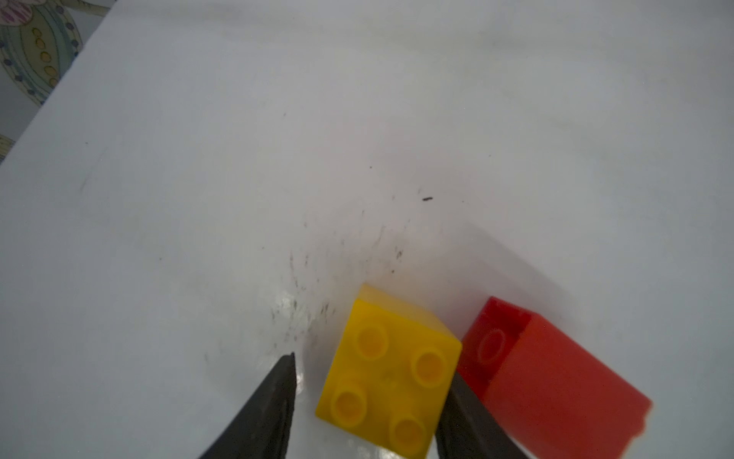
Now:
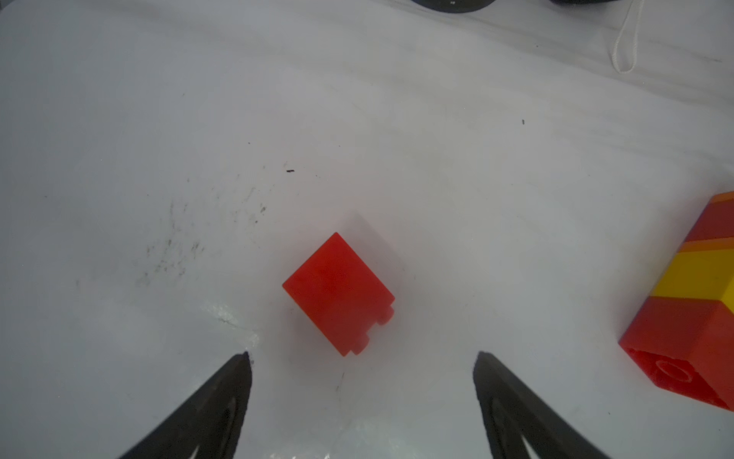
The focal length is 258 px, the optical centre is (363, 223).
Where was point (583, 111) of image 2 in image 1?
out of view
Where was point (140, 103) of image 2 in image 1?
[238, 134]
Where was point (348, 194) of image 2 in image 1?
[508, 223]
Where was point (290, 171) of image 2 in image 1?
[427, 199]
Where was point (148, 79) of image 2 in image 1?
[242, 102]
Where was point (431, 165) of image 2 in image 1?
[627, 166]
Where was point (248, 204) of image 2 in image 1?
[380, 248]
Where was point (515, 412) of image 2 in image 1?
on the gripper
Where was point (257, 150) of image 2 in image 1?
[381, 175]
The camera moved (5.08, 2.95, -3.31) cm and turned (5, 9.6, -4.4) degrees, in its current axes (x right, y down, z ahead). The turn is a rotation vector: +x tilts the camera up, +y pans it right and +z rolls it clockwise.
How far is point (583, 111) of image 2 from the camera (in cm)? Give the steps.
In image 1: out of view, so can't triangulate
Depth ≈ 18.3 cm
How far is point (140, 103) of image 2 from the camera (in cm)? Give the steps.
In image 1: (238, 134)
Lens distortion: small
With the camera's turn undone = (238, 134) rotated by (-5, -9.6, 4.4) degrees = (191, 139)
Parallax in x = 191 - 140 = 51 px
Pixels from centre = 191 - 363 = -172 px
Depth = (focal length · move right - pixels from centre · move ahead) / parallax = (258 · 5.08 - (-172) · (-3.31)) / 51 = (1310.64 - 569.32) / 51 = 741.32 / 51 = 14.5 cm
